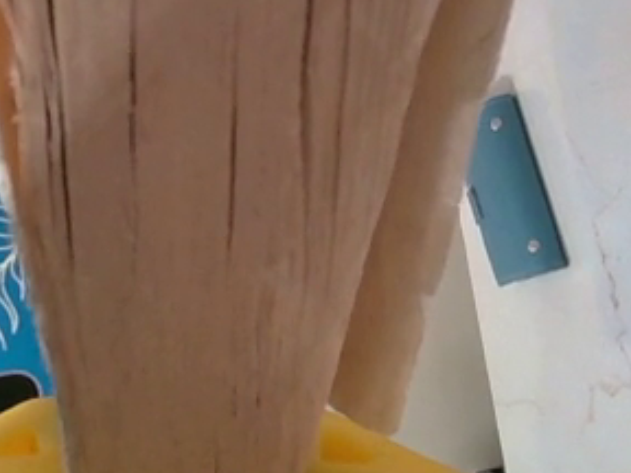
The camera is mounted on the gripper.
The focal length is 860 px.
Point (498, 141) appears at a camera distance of 52.2 cm.
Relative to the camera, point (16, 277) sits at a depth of 65.0 cm.
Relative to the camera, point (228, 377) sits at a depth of 6.8 cm.
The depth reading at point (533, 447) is 62.6 cm.
